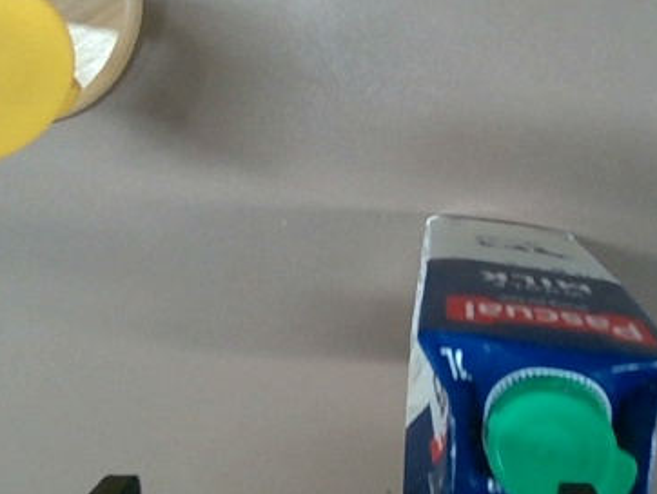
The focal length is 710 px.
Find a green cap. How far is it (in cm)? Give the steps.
Location: (547, 418)
Endpoints: (485, 441), (616, 441)
Apparent span = 616 - 485 = 131 px
Physical span ≈ 3.1 cm
Distance from the camera = focal length × physical span / apparent span = 710 × 3.1 / 131 = 16.8 cm
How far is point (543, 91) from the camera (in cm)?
34.8
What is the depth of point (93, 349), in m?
0.392
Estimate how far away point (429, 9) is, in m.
0.344
